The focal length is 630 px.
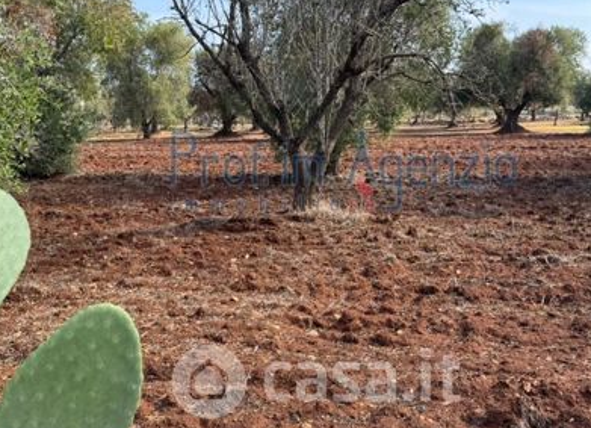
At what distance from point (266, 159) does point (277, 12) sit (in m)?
7.73

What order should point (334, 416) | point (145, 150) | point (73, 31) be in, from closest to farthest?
point (334, 416) < point (73, 31) < point (145, 150)

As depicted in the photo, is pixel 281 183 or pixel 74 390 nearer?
pixel 74 390

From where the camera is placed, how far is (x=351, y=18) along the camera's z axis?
7.44 m

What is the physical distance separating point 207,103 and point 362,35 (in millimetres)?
27915

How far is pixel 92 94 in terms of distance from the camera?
1562cm

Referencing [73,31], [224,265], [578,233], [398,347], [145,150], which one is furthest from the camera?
[145,150]

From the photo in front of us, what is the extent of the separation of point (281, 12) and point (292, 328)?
5.44 metres

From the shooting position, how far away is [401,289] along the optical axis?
4.90 metres

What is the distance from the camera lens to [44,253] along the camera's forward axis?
6.36 meters

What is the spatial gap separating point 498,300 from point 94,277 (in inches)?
128

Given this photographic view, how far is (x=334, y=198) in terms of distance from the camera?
9374 millimetres

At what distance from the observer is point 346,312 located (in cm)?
431

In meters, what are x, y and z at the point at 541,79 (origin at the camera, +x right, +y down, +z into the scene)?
(11.76, -6.42, 29.72)

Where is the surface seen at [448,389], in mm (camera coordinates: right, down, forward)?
(749, 857, 3109)

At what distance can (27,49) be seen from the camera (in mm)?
4545

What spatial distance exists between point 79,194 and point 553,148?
45.0 ft

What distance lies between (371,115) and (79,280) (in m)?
7.88

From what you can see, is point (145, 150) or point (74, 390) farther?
point (145, 150)

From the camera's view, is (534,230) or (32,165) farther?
(32,165)

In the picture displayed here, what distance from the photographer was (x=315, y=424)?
9.16 feet

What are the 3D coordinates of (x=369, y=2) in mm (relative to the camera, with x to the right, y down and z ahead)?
(835, -2380, 7040)

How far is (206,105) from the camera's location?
34.1m
